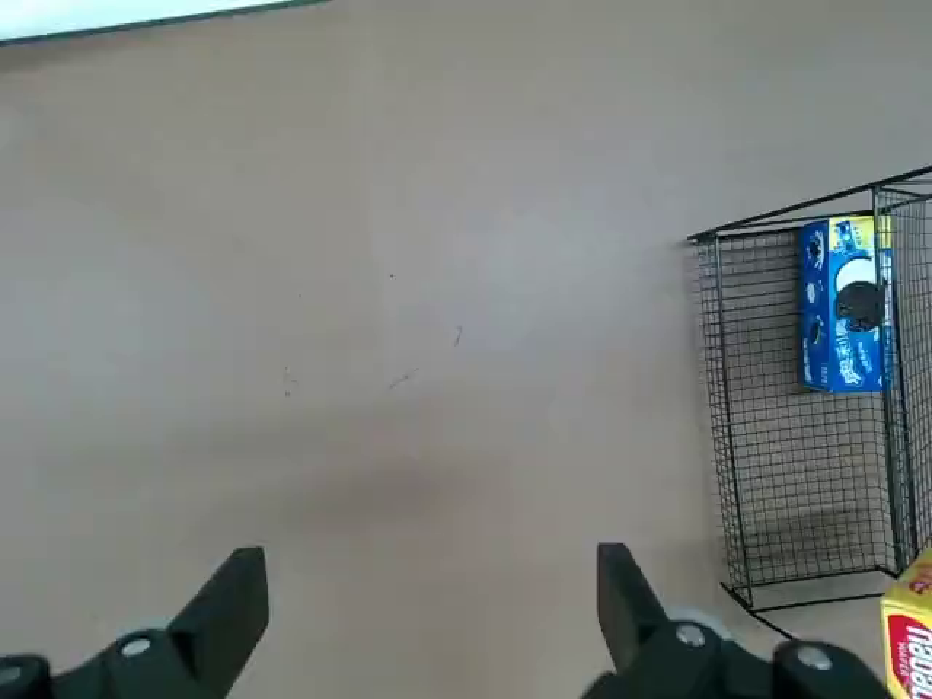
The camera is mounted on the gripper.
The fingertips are 46.6 centimetres off the table.
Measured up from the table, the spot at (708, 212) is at 0.0 centimetres.
